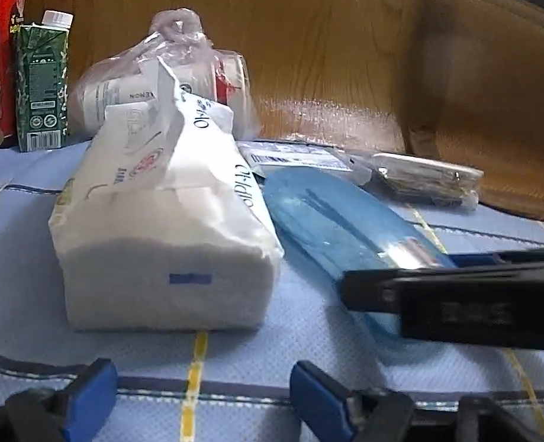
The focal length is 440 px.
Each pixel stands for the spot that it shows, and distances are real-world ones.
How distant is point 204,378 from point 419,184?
0.823 ft

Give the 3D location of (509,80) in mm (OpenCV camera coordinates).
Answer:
(306, -183, 481)

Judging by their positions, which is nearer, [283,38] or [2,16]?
[2,16]

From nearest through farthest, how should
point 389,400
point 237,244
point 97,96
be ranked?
point 389,400 → point 237,244 → point 97,96

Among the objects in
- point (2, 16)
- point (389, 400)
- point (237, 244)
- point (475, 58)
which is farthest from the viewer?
point (475, 58)

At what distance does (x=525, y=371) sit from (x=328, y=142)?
0.339 meters

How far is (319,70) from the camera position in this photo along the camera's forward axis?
491 millimetres

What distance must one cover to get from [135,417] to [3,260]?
4.81 inches

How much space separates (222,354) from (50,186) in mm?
192

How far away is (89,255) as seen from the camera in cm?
15.0

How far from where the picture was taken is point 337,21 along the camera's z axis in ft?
1.531

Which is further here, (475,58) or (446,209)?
(475,58)

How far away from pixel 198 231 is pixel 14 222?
14.6cm

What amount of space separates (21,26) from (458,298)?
1.247ft

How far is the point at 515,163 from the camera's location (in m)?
0.515

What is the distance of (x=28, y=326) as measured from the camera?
0.160m

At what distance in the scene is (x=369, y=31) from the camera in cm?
47.6

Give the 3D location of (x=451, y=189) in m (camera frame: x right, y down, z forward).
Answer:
(0.152, -0.029, 0.350)

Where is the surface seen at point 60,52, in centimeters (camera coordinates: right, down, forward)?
(-18.0, -15.5, 33.7)

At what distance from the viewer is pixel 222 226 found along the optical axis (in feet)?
0.532

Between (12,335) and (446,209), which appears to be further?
(446,209)

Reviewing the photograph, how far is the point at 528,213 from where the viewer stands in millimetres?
378

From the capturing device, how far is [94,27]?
42.8 centimetres
